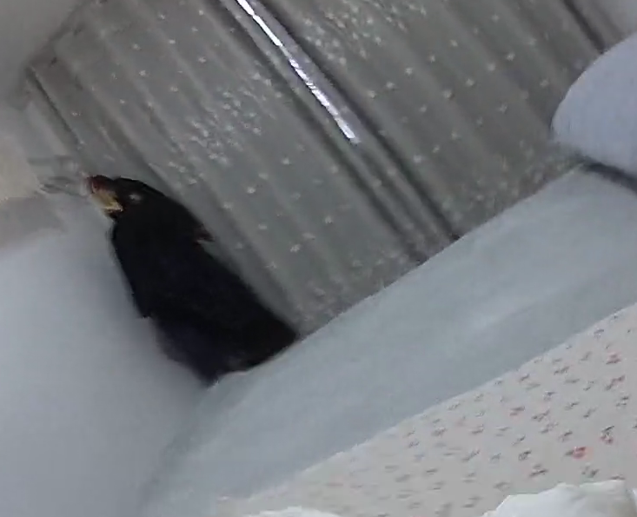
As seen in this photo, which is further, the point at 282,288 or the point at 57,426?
the point at 282,288

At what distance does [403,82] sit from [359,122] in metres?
0.257

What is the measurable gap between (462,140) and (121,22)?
180.7cm

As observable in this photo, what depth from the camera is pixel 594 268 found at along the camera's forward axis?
69.2cm

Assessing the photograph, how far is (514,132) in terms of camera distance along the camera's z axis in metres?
2.081

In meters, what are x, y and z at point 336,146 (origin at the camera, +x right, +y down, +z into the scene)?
(0.069, -0.488, 2.292)

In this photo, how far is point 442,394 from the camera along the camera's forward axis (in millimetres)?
670

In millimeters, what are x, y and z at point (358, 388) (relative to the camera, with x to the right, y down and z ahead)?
(70, 230, 926)

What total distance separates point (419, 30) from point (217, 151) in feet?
3.395

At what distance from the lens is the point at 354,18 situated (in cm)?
218.6

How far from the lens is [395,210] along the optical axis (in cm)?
225.4

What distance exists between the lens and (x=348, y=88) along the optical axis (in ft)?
7.378

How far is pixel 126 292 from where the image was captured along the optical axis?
7.627ft

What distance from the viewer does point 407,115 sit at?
2190 millimetres

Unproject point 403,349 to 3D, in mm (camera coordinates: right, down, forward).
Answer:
(154, 164, 953)

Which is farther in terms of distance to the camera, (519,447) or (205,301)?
(205,301)

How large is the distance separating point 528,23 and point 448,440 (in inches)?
79.25

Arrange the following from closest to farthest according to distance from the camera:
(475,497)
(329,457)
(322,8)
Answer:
(475,497) < (329,457) < (322,8)

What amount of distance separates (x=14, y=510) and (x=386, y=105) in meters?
2.037

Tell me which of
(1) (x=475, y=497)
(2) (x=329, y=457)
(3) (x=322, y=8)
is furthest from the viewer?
(3) (x=322, y=8)

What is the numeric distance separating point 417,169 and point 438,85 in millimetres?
378

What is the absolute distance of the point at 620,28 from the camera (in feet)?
6.111

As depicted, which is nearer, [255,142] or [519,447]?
[519,447]
